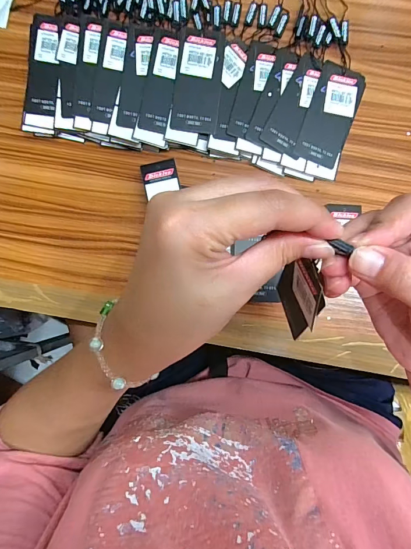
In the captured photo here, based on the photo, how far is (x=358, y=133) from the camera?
0.369 meters

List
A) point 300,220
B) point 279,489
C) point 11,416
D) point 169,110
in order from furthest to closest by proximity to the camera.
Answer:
point 169,110 → point 11,416 → point 279,489 → point 300,220

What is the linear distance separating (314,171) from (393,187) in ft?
0.296

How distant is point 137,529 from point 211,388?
0.645 ft

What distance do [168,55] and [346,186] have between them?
239mm

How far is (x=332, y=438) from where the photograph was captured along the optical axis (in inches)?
9.68

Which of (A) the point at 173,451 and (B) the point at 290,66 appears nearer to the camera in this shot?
(A) the point at 173,451

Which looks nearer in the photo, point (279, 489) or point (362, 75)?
point (279, 489)

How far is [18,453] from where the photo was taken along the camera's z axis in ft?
0.809

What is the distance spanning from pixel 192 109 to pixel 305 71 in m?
0.129

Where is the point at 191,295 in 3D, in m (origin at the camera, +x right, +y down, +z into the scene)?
(-0.006, 0.009, 0.145)

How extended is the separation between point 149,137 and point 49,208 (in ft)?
0.453

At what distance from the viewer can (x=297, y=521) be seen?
0.199 m

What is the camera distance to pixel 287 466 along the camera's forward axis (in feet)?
0.751

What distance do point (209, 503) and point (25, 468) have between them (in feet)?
0.458

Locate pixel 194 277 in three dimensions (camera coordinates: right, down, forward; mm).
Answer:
(-5, 1, 141)

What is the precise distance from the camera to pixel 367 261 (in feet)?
0.496

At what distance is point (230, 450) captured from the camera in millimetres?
258

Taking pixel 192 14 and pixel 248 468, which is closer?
pixel 248 468

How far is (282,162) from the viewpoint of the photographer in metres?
0.361

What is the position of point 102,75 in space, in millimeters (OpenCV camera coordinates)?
(-111, -213, 356)

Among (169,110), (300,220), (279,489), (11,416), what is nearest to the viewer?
(300,220)

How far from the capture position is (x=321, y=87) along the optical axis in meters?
0.360
